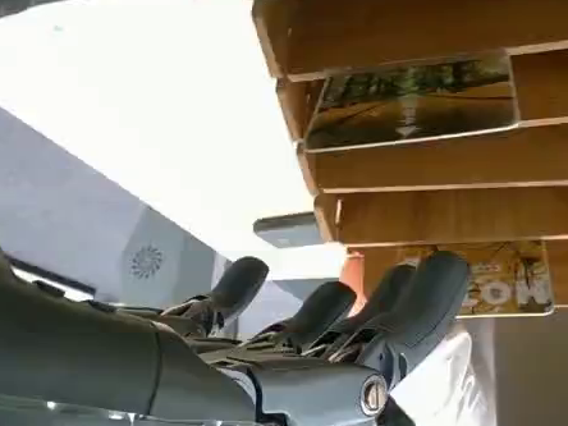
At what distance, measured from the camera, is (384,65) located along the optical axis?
0.162m

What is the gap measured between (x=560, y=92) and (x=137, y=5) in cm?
17.3

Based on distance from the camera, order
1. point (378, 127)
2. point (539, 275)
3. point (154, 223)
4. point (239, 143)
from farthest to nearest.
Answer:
1. point (154, 223)
2. point (239, 143)
3. point (539, 275)
4. point (378, 127)

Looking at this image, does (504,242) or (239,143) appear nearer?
(504,242)

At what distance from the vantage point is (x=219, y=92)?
0.340 metres

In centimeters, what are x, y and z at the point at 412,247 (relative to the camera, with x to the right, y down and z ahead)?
(5.1, 1.4, 21.4)

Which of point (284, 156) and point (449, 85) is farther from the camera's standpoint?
point (284, 156)

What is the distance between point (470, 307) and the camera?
0.602ft

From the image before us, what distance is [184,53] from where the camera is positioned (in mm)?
306

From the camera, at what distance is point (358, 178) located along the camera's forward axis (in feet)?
0.652

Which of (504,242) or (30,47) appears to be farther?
(30,47)

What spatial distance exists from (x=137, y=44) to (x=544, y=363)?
289 mm

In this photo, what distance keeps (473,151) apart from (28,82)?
26.7 centimetres

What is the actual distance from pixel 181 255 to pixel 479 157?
1.372 m

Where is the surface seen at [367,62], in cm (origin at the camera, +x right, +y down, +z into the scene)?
(2.5, -4.5, 16.4)

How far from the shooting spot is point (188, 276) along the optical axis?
153.5 cm

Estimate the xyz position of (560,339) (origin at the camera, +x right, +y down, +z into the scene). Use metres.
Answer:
(0.165, 0.076, 0.314)

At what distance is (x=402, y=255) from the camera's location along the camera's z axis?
0.214 m

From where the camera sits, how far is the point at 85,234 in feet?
9.435

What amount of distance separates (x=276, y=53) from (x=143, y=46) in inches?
6.06

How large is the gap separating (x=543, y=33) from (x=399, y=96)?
4.3cm

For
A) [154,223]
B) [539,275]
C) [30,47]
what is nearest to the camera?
[539,275]

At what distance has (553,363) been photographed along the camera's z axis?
1.009ft
